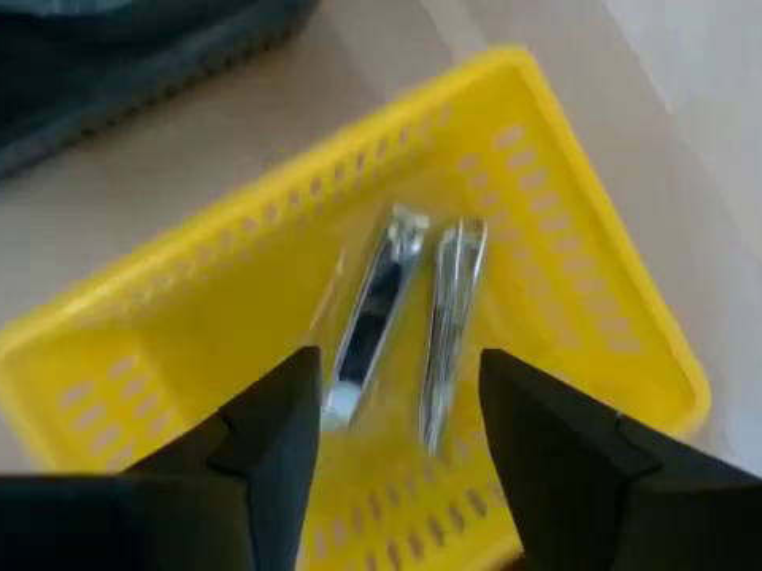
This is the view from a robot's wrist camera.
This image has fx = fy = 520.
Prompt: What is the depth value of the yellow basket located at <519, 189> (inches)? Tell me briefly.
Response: Approximately 6.0 in.

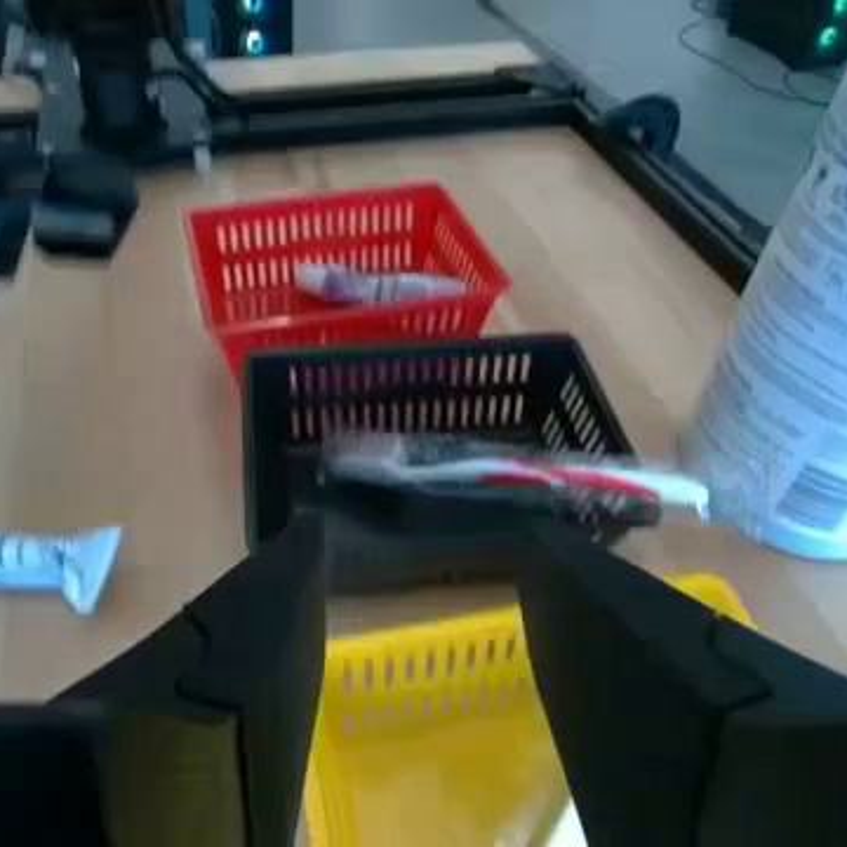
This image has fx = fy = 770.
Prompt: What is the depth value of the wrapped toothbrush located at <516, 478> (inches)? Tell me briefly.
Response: Approximately 12.0 in.

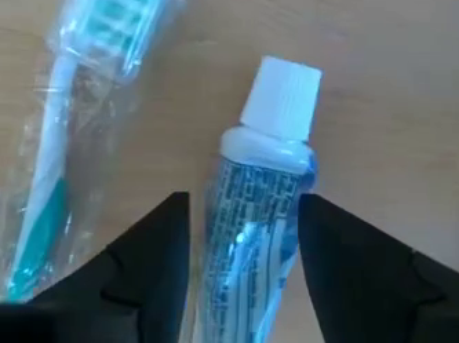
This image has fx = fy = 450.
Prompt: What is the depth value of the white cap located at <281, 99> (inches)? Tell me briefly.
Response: Approximately 4.1 in.

